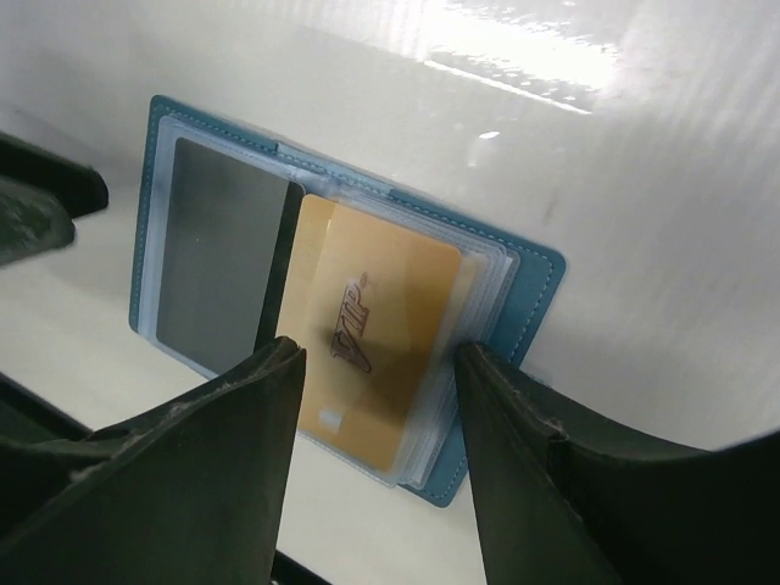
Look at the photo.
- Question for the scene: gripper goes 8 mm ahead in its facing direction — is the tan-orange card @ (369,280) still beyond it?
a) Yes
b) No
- a)
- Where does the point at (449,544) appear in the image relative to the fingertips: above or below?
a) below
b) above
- a)
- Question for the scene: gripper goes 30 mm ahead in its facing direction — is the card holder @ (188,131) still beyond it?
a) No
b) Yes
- b)
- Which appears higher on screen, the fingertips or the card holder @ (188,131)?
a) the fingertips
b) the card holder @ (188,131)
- b)
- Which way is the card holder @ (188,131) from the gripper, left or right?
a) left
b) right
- a)
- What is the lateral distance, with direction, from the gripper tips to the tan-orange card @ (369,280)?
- Left 4 mm.
